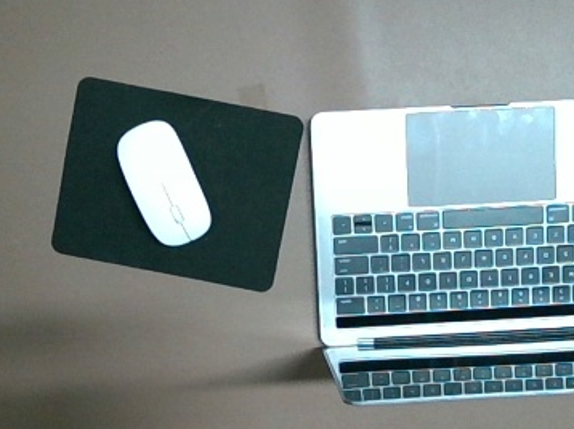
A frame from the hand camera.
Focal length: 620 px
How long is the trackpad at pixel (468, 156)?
about 5.2 inches
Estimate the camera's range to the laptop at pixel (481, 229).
about 22.0 inches
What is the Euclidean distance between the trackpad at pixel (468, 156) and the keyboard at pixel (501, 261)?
about 3.9 inches
